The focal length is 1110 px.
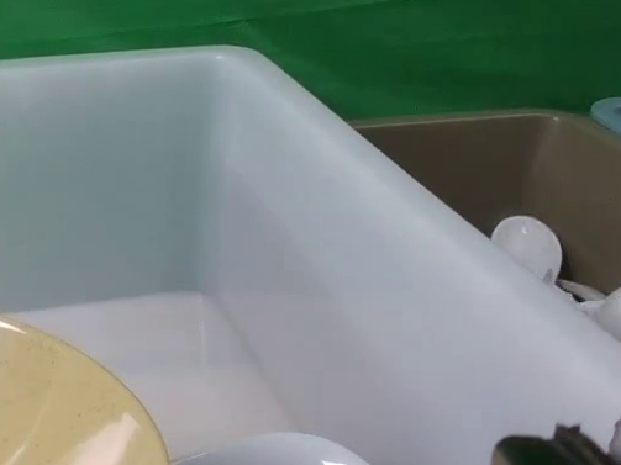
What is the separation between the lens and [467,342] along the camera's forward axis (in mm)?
420

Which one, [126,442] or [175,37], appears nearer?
[126,442]

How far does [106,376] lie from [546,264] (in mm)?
421

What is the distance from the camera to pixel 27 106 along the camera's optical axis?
609 mm

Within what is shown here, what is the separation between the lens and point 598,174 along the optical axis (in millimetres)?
722

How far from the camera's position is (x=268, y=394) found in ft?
1.956

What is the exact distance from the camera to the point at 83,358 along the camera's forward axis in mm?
373

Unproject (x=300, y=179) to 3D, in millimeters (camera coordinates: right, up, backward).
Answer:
(-5, 26, -556)

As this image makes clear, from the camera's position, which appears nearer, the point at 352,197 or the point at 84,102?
the point at 352,197

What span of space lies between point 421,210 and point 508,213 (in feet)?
1.039

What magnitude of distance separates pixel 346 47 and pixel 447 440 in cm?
34.2

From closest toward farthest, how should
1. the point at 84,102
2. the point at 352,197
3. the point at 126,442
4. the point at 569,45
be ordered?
the point at 126,442, the point at 352,197, the point at 84,102, the point at 569,45

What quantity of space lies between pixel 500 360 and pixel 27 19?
0.376 metres

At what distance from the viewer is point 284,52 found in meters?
0.703

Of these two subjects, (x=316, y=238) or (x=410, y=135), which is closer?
(x=316, y=238)

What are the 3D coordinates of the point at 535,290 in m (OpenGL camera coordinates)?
(0.078, -0.020, -0.406)

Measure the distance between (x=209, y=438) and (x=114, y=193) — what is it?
0.170 meters

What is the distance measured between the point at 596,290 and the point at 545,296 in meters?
0.332

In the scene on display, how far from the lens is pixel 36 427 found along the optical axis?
36.8 centimetres

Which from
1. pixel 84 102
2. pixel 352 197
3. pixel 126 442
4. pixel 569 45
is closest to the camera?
pixel 126 442

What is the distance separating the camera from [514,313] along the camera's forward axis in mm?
396

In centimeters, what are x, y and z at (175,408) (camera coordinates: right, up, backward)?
(-7.0, -9.3, -57.9)

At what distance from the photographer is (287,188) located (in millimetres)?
573
